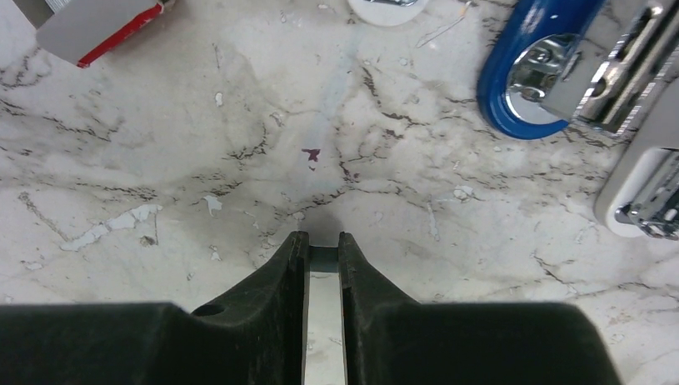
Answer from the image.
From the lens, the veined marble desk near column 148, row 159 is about 5.4in away.
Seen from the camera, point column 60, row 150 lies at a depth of 5.3in.
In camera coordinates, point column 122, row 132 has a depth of 5.2in.
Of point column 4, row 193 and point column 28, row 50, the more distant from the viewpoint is point column 4, row 193.
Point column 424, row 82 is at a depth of 4.9in.
